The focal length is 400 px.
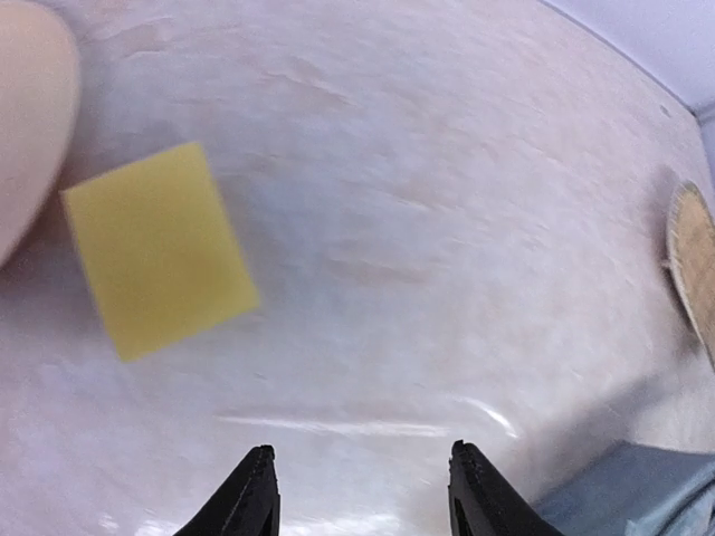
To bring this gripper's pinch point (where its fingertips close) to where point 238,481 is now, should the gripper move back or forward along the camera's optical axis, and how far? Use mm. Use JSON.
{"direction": "back", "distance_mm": 20}

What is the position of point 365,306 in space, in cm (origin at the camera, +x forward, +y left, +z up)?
(21.7, -0.4, -2.1)

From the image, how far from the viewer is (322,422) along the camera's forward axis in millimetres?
198

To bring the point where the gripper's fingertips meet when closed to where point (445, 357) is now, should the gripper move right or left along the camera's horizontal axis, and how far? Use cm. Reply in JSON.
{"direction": "right", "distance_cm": 5.1}

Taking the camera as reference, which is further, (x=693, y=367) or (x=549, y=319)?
(x=693, y=367)

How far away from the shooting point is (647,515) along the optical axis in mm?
168

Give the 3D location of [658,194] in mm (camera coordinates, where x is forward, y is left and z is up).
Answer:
(361, -348, 86)

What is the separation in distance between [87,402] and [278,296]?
4.59 inches

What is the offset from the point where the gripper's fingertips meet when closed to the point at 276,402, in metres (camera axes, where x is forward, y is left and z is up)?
(0.098, 0.043, -0.018)

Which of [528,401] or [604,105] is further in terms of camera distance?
[604,105]

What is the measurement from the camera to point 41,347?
153mm

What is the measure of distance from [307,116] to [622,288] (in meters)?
0.303

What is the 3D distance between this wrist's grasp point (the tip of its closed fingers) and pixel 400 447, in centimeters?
12.9

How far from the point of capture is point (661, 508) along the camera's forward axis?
173 millimetres

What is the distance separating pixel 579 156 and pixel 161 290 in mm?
340

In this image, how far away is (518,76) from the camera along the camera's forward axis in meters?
0.298

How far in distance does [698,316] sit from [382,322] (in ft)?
1.333

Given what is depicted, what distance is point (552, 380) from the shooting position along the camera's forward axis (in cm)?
25.8

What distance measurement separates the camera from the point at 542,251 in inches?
10.65

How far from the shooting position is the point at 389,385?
214 millimetres

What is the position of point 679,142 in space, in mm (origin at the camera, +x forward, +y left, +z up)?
(422, -469, 184)

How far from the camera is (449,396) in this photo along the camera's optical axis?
226mm

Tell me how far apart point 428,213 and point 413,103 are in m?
0.079

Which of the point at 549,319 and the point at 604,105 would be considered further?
the point at 604,105

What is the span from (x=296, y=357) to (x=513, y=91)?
269 millimetres

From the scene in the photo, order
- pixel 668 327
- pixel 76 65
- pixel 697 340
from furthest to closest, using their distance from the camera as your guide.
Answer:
pixel 697 340 → pixel 668 327 → pixel 76 65

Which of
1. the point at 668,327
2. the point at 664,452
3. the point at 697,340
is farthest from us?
the point at 697,340
